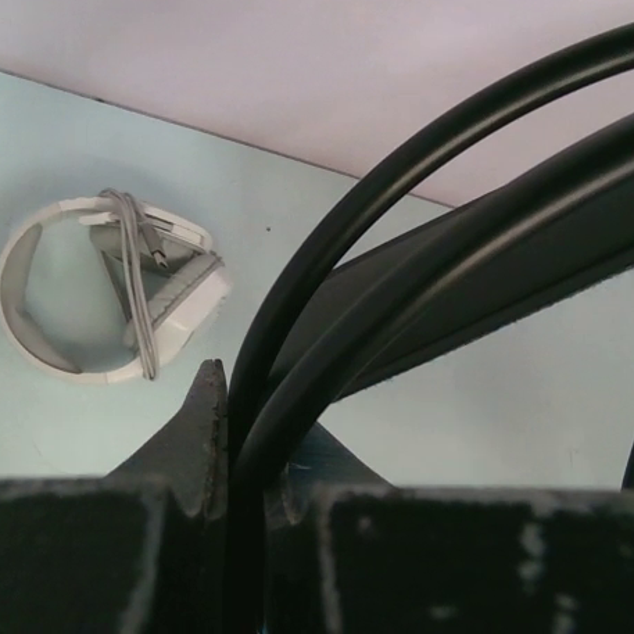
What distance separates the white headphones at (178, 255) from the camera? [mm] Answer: 535 mm
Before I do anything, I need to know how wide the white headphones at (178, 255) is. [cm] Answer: 18.0 cm
